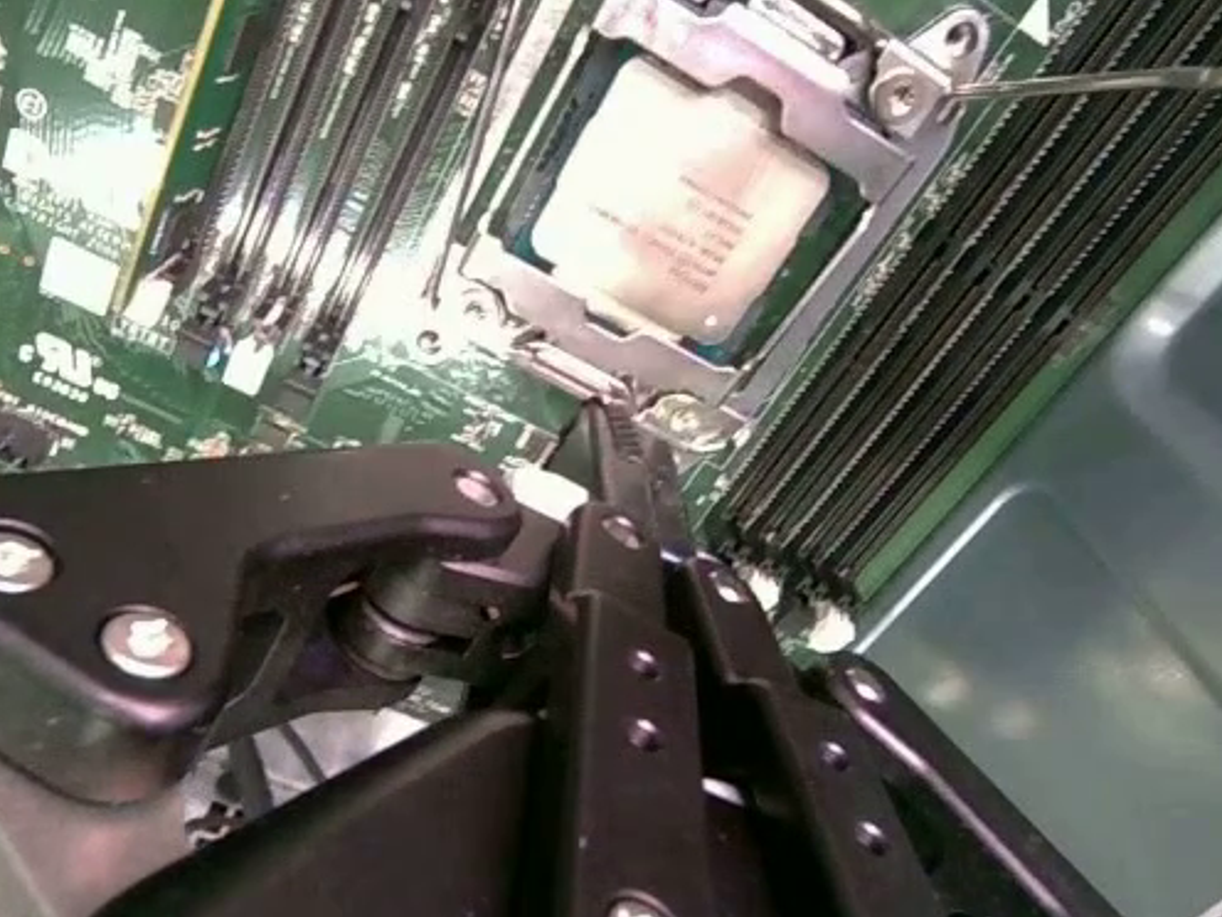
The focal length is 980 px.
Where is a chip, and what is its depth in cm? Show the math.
Position in the image: (678, 208)
Endpoints: (613, 316), (743, 98)
Size in pixels = sqrt((743 - 613)^2 + (316 - 98)^2) = 254 px
Physical size ≈ 4.4 cm
Depth = focal length * physical size / size in pixels = 980 * 4.4 / 254 = 17.0 cm
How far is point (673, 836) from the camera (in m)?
0.08
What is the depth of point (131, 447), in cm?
21.4
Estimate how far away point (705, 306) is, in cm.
18.6
